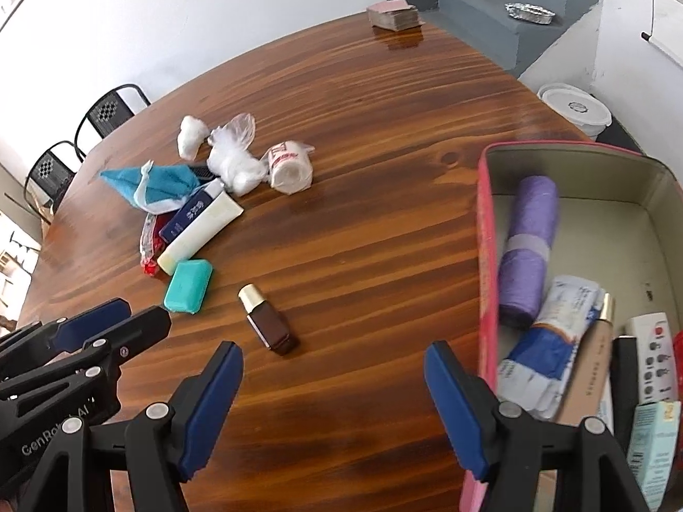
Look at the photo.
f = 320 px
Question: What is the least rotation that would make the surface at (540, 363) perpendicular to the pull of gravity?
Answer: 15 degrees

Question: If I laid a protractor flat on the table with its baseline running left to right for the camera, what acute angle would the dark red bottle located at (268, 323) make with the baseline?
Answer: 47 degrees

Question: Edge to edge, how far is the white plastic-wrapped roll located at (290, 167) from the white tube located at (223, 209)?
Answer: 42 mm

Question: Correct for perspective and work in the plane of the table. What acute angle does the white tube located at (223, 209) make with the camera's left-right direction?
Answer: 49 degrees

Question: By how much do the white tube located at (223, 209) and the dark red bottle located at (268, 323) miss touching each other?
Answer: 92 mm

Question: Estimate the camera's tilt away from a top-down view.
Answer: 36 degrees

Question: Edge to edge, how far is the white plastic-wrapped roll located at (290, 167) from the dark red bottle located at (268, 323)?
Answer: 101 mm

